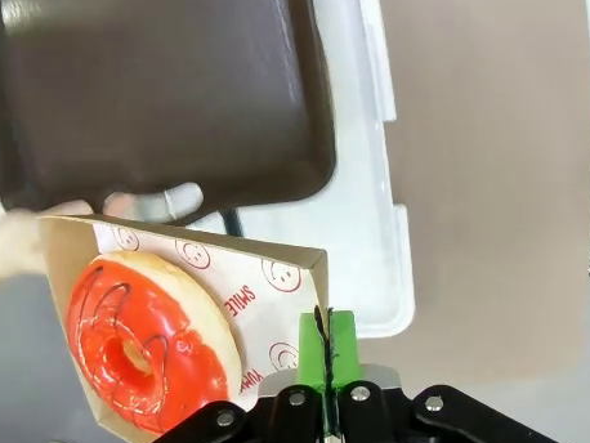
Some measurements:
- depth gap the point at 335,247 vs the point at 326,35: 10.1 cm.
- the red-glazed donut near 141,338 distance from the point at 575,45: 51.5 cm.
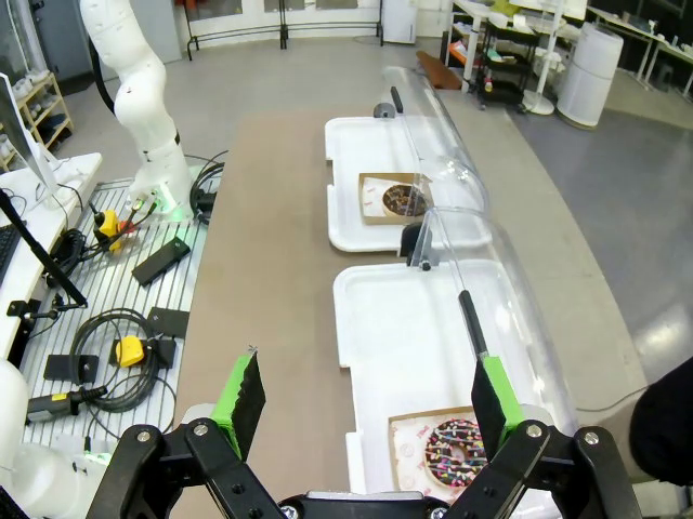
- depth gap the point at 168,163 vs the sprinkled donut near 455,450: 44.1 cm.
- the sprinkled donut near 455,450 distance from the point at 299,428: 21.3 cm.
